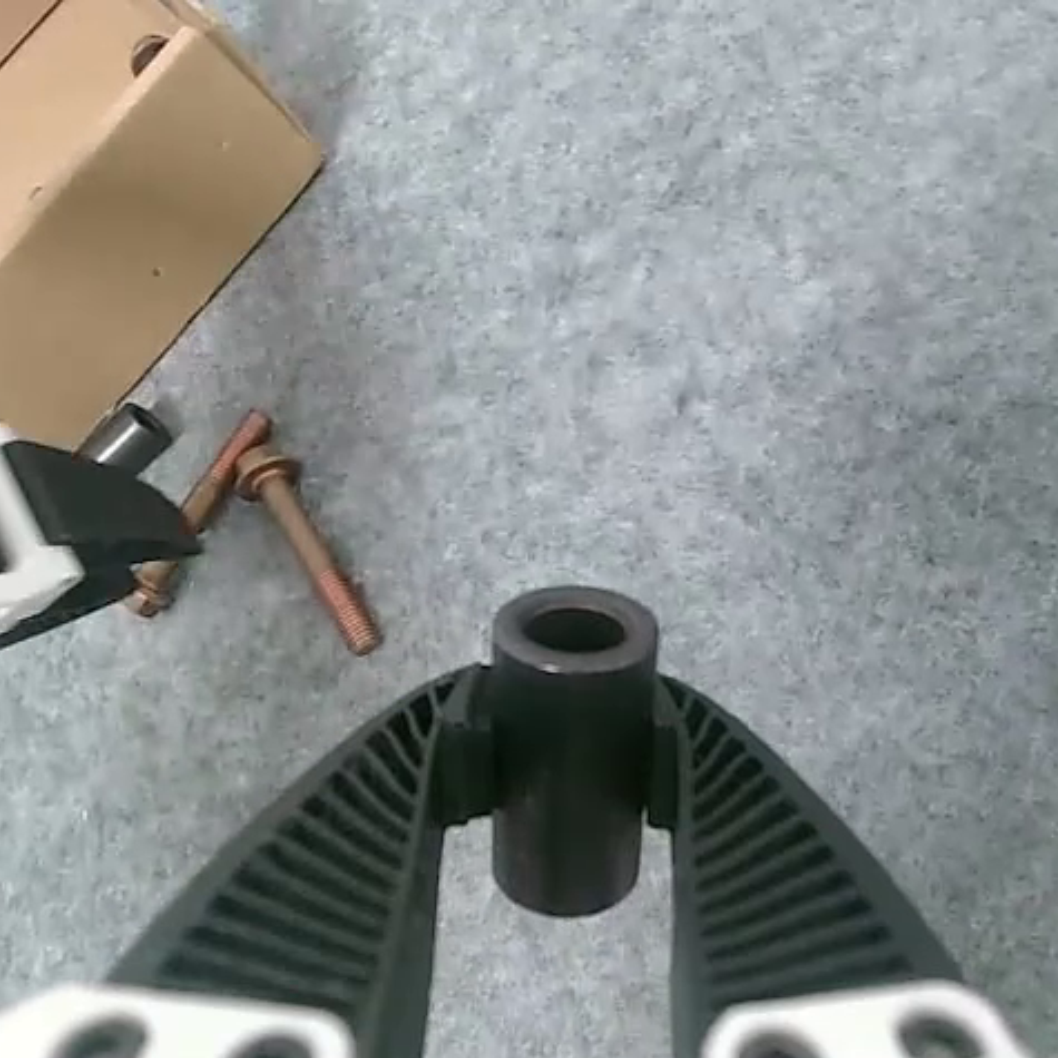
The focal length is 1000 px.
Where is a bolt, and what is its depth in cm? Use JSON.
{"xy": [266, 473], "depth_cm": 31.4}
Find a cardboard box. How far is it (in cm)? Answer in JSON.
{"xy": [79, 194], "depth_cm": 30.0}
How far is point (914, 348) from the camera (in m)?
0.273
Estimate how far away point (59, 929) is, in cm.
30.9
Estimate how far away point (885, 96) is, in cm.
29.4
